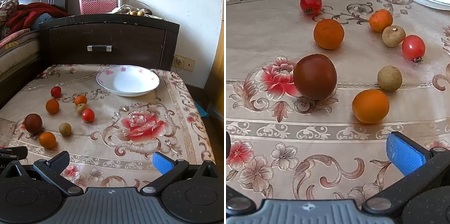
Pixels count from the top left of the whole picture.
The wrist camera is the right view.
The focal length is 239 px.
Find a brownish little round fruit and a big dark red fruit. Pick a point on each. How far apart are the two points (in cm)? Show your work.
Brownish little round fruit: pixel (390, 78), depth ≈ 22.9 cm
Big dark red fruit: pixel (315, 76), depth ≈ 21.4 cm
Offset in the image plane ≈ 7.5 cm
Depth offset = 22.9 - 21.4 = 1.5 cm
Total distance = √(offset in the image plane² + depth offset²) = √(7.5² + 1.5²) = 7.6 cm
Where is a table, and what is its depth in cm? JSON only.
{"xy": [258, 34], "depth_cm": 29.9}
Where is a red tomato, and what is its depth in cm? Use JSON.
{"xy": [413, 47], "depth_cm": 25.1}
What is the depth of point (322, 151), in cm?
20.2
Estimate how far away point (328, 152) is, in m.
0.201
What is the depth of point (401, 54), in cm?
27.4
